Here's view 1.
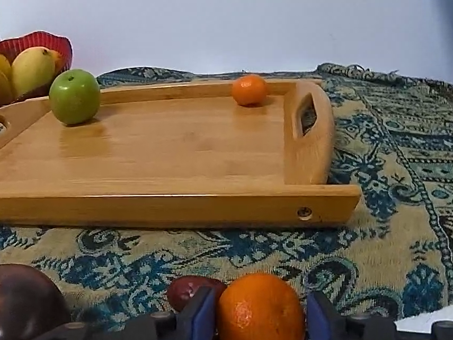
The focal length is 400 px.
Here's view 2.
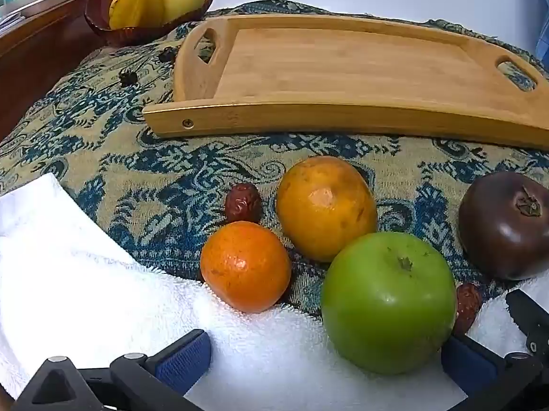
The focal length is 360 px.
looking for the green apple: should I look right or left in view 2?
right

